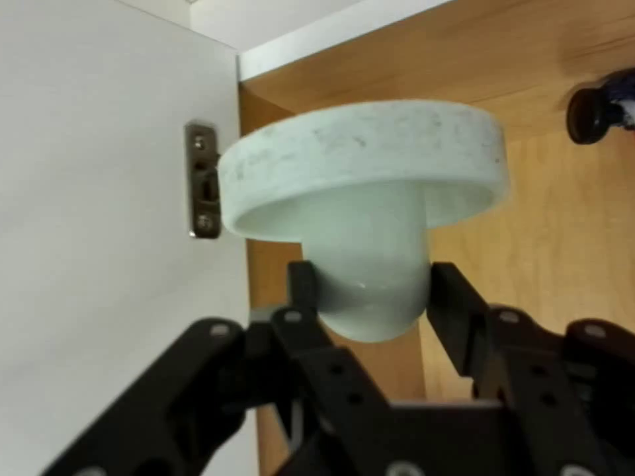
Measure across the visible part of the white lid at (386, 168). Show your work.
Actual span ≈ 6.5 cm
Opposite edges: (303, 255), (451, 102)
Span in the image = √((451 − 303)² + (255 − 102)²) = 213 px
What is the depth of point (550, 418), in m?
0.082
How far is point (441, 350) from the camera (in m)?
0.502
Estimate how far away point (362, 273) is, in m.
0.150
